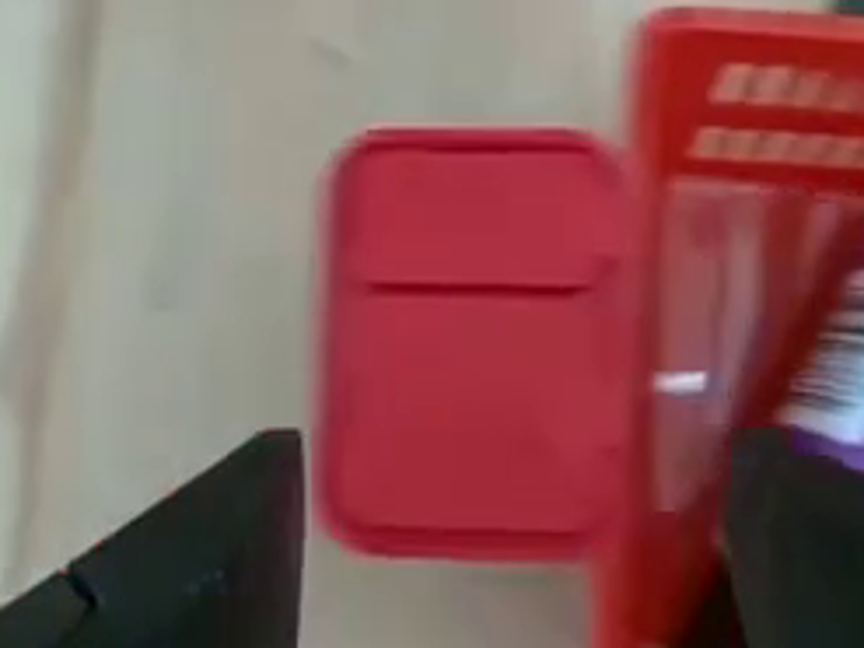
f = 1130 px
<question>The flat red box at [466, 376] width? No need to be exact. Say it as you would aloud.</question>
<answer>Two inches.</answer>
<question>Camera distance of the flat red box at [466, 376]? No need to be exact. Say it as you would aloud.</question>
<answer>Seven inches.</answer>
